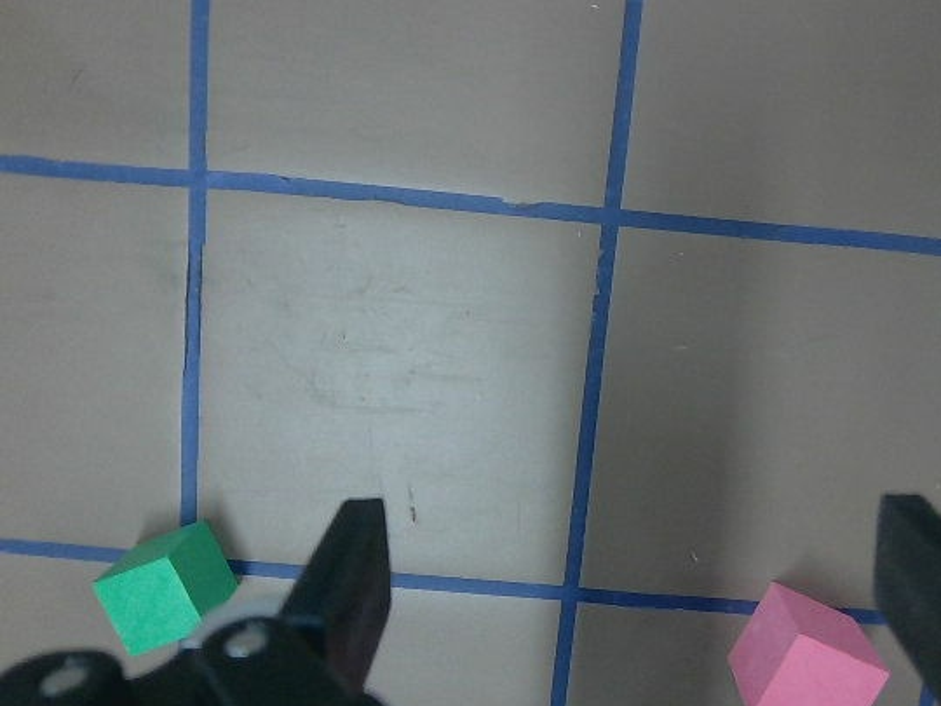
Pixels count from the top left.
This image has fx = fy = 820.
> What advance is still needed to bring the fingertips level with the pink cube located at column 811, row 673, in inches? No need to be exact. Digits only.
10
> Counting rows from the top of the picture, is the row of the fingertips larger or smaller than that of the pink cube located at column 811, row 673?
smaller
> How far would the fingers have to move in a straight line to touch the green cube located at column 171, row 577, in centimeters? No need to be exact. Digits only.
39
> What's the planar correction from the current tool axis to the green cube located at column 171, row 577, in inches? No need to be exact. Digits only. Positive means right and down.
-9, 6
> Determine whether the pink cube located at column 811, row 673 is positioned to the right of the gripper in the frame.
yep
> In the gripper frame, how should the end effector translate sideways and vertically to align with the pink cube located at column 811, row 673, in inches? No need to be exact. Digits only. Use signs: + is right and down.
5, 9
